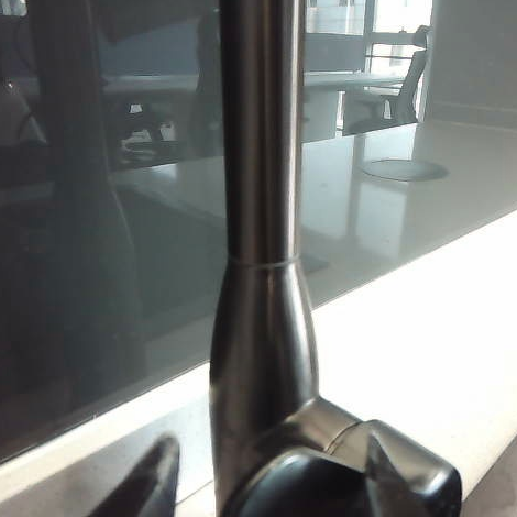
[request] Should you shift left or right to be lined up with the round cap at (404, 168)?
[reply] Right
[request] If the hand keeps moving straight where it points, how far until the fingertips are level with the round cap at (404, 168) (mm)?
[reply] Roughly 275 millimetres
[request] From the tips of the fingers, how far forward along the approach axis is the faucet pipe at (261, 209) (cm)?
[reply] Roughly 7.9 centimetres
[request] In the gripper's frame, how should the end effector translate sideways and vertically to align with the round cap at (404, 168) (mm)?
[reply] 67 millimetres to the right, then 39 millimetres down
